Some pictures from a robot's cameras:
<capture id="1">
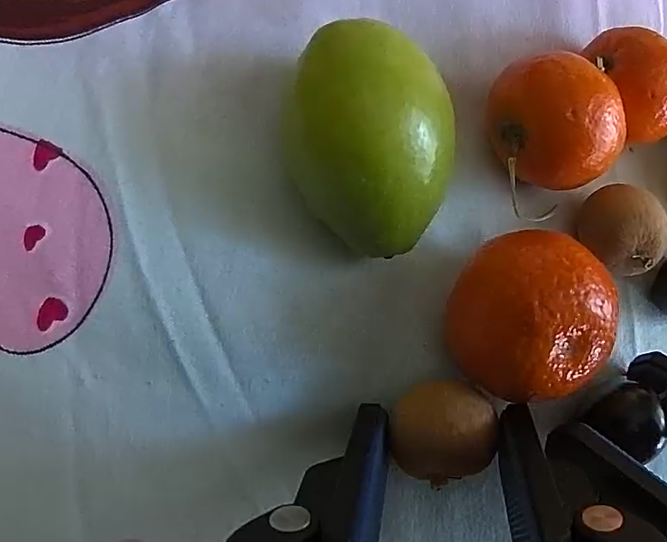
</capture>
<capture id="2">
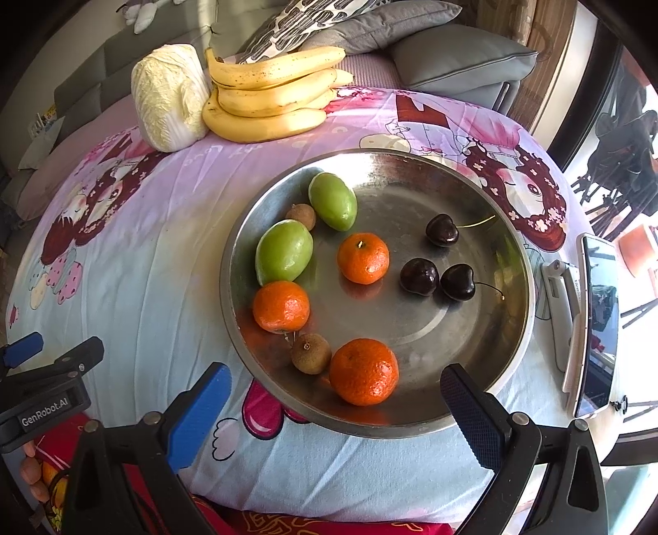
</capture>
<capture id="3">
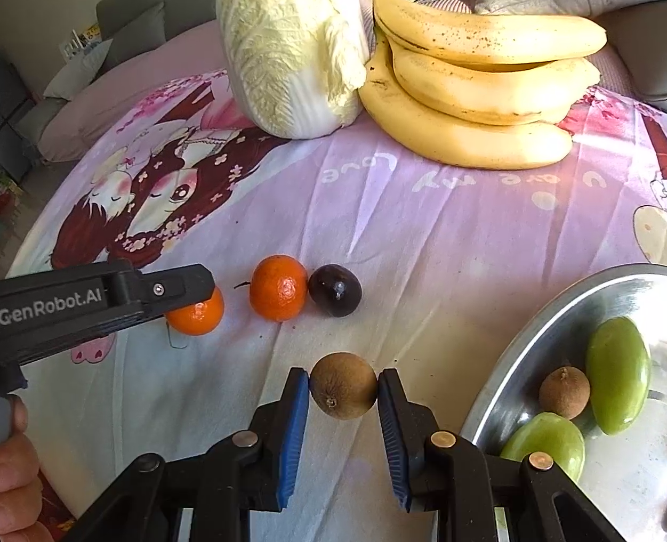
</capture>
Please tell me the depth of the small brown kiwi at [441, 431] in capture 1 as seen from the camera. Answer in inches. roughly 4.2 inches
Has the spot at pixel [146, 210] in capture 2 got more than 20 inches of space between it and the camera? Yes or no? no
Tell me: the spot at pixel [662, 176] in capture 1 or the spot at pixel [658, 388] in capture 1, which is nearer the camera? the spot at pixel [658, 388] in capture 1
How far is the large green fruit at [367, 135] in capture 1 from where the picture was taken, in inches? roughly 4.0 inches
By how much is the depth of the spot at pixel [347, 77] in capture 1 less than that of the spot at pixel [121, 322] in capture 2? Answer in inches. 2.9 inches
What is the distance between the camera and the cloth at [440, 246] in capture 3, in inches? roughly 7.2 inches
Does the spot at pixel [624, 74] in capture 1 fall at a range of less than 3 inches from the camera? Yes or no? no
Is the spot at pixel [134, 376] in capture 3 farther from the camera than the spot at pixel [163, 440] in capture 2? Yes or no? yes
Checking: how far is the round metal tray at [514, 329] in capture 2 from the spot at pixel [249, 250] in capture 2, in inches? roughly 8.2 inches
